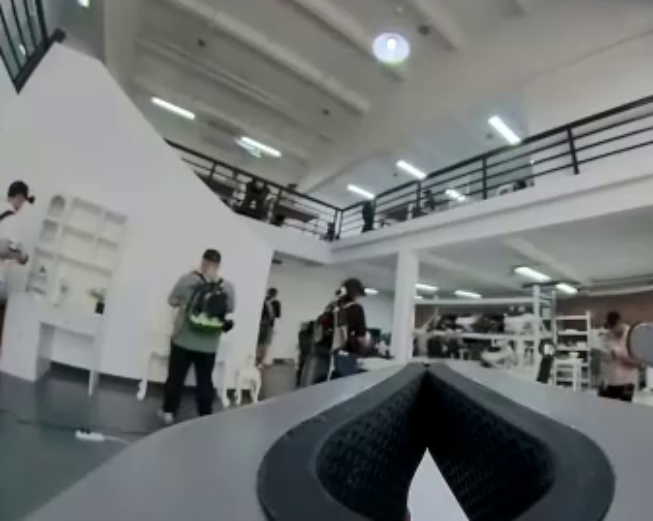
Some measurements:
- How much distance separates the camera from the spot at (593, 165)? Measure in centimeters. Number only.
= 225.2
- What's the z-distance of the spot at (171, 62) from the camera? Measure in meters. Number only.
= 6.116
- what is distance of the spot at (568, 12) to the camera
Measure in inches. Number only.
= 96.5
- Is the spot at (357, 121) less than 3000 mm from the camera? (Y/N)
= N.
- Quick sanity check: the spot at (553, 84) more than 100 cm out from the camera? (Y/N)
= Y.
